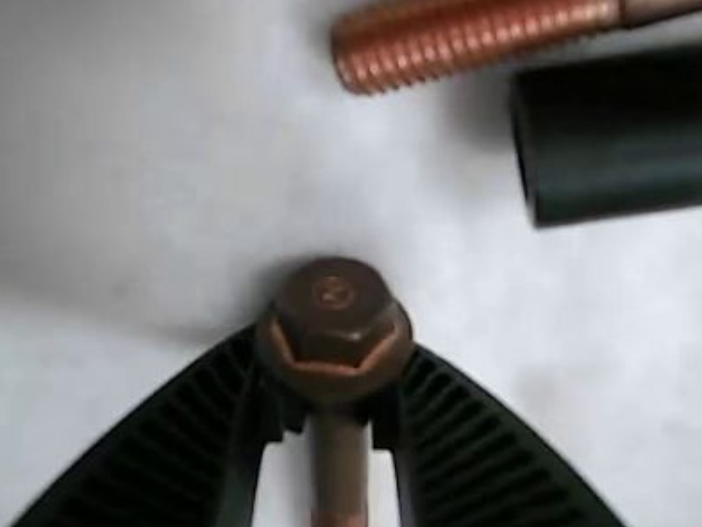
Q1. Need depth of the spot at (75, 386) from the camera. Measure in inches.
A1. approx. 5.4 inches

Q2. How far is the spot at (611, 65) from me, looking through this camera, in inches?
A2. approx. 3.5 inches

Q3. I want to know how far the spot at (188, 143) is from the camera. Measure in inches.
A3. approx. 4.3 inches

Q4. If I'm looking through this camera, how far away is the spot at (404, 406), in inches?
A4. approx. 4.4 inches

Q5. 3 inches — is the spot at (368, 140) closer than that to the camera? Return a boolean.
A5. false

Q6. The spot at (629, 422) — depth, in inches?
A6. approx. 5.4 inches

